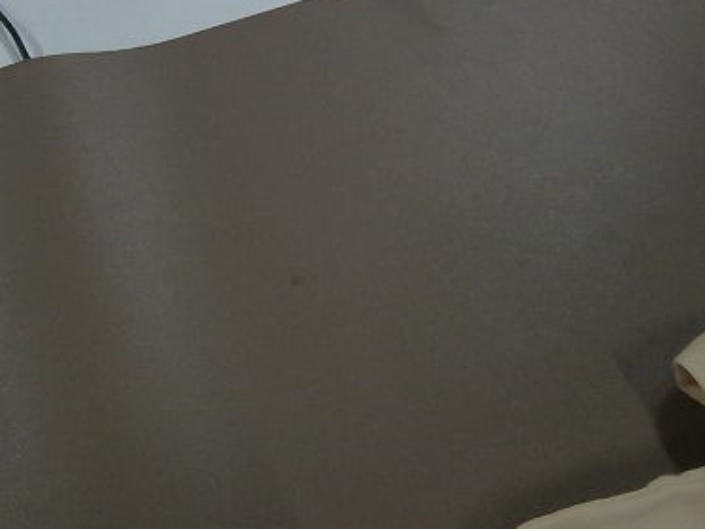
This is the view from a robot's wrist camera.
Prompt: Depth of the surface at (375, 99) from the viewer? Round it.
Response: about 31 centimetres

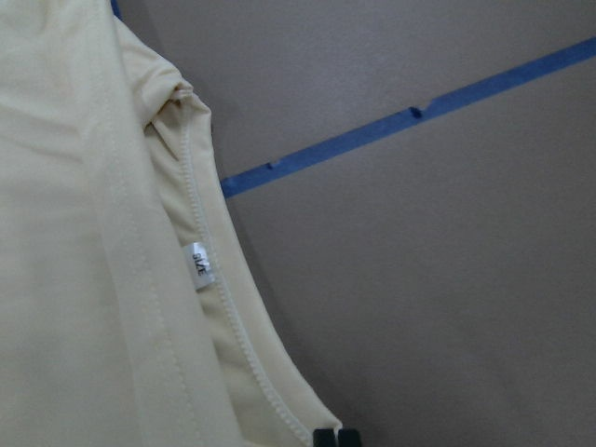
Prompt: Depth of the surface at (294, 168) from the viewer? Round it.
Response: about 21 centimetres

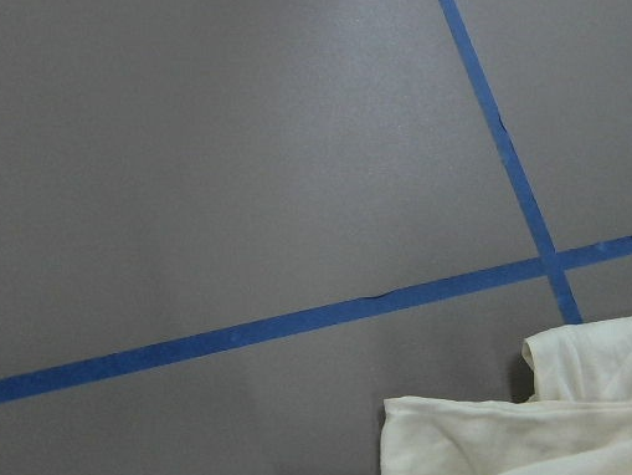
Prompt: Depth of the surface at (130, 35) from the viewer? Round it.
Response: about 31 centimetres

